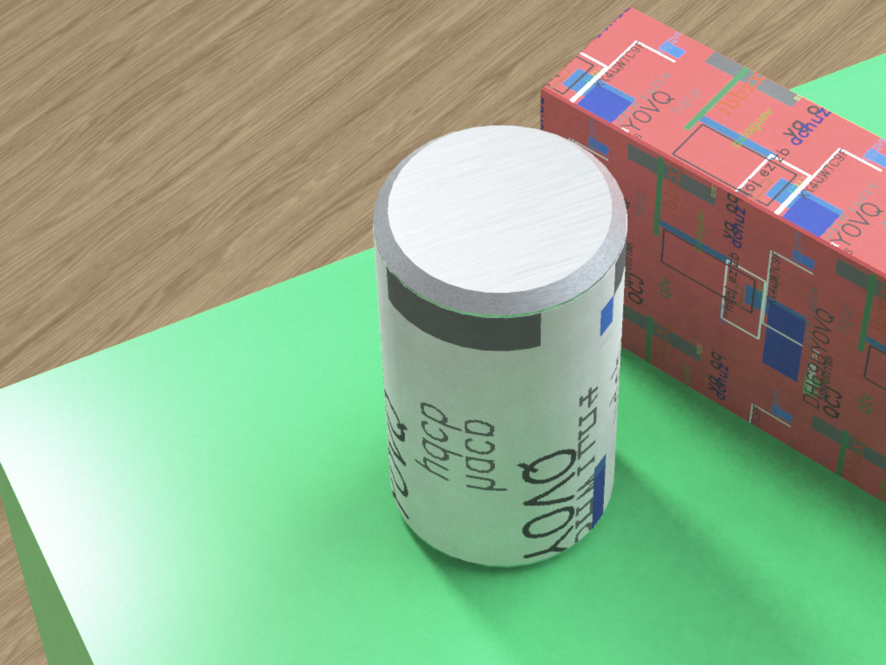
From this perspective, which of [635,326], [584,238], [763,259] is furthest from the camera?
[635,326]

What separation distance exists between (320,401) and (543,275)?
149 mm

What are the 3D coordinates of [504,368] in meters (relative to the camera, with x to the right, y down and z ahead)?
(0.016, 0.009, 0.631)

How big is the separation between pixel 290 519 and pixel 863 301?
7.09 inches

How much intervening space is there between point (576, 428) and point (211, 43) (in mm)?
2056

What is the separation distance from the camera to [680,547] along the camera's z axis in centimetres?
71.0

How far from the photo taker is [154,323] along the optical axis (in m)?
2.421

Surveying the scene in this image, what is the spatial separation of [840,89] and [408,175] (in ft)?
0.782

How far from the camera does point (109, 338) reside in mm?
2410

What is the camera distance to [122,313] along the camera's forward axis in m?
2.430

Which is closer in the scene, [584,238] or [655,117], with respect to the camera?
[584,238]

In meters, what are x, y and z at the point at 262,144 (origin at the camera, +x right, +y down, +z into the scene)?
(-0.190, -0.198, 2.572)

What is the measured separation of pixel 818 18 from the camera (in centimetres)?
267.1

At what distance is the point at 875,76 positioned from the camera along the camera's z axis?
82.9cm

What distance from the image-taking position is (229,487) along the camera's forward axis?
72.7 centimetres

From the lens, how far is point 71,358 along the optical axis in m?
2.396

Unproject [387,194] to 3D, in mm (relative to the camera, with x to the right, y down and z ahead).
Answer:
(-15, -36, 637)

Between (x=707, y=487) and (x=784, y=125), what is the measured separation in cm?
11.2

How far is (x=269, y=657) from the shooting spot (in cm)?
69.0

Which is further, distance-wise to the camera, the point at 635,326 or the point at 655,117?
the point at 635,326

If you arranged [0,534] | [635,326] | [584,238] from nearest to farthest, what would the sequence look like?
[584,238], [635,326], [0,534]

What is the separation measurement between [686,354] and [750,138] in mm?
82

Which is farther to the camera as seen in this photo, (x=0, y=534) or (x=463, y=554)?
(x=0, y=534)
